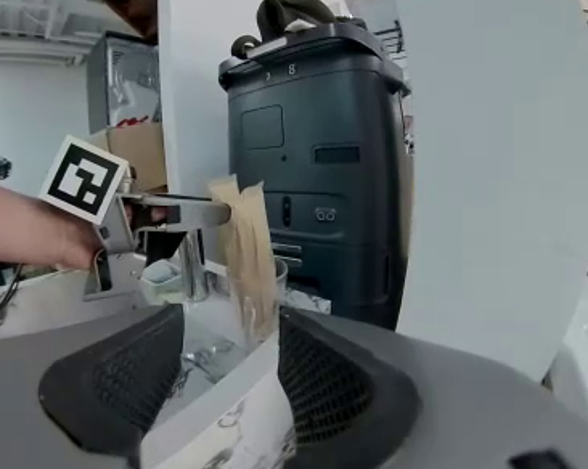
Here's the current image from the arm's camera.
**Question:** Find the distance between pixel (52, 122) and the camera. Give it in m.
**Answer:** 1.810 m

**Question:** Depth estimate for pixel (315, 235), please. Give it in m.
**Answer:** 0.695 m

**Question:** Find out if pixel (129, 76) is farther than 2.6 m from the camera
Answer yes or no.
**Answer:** No

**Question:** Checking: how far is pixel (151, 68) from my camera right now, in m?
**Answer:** 1.270 m

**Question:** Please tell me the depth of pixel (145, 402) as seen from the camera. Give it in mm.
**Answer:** 79 mm

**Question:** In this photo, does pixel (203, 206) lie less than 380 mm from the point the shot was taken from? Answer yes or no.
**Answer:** Yes

